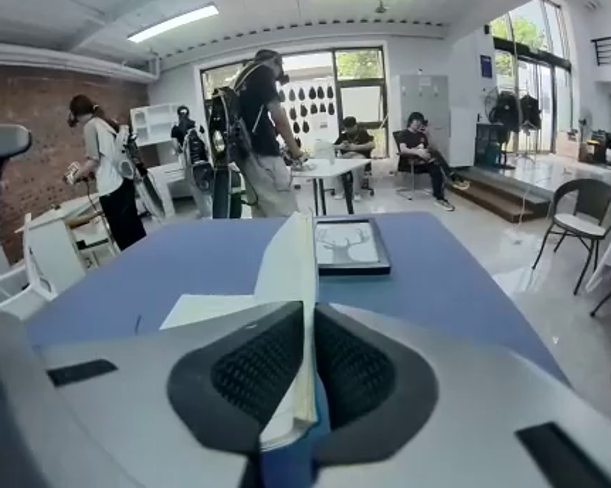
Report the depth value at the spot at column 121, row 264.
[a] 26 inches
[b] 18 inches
b
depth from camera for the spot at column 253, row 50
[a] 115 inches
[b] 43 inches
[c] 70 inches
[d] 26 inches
a
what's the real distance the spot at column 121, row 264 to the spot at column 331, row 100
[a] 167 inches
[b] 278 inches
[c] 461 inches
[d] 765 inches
a
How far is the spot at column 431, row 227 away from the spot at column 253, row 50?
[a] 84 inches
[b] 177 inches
b
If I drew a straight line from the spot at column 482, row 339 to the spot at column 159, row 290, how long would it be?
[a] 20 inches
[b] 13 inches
a
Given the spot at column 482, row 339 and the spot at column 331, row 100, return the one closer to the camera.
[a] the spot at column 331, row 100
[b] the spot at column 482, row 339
b
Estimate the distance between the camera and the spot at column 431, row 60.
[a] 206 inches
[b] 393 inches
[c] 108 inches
c
